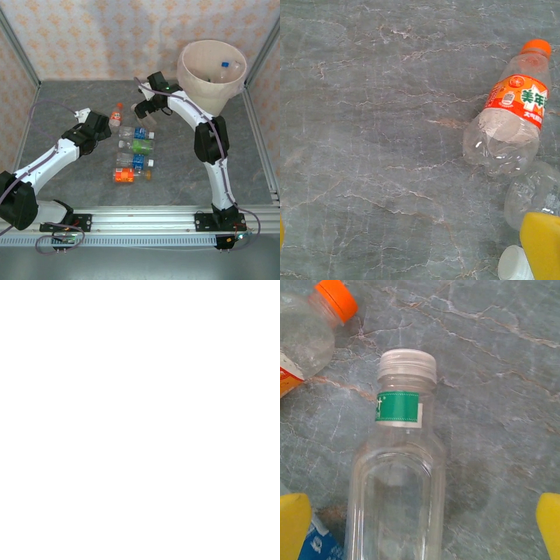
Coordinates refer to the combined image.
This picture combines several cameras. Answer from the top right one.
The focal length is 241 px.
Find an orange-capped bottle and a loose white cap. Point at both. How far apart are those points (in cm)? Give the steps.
Orange-capped bottle: at (511, 119), depth: about 20.7 cm
Loose white cap: at (517, 265), depth: about 18.4 cm
Gap across the image: about 11.5 cm
Depth gap = 20.7 - 18.4 = 2.3 cm
Total distance = sqrt(gap across the image^2 + depth gap^2) = sqrt(11.5^2 + 2.3^2) = 11.7 cm
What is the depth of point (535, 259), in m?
0.09
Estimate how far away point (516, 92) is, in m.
0.21
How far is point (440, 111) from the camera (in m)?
0.27
